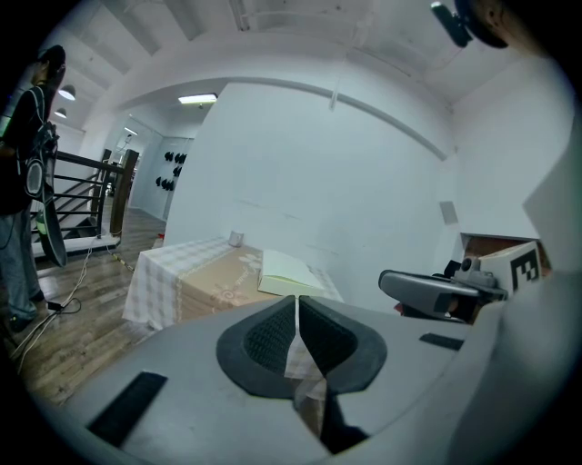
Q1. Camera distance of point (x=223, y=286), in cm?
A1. Around 38.5 cm

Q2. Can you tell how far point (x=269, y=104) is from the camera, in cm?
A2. Around 86.1 cm

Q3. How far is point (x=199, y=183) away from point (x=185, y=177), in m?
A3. Around 0.164 m

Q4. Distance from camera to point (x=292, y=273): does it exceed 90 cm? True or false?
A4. False

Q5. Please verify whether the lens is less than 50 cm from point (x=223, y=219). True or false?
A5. False

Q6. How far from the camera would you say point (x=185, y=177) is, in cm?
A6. Around 90.5 cm

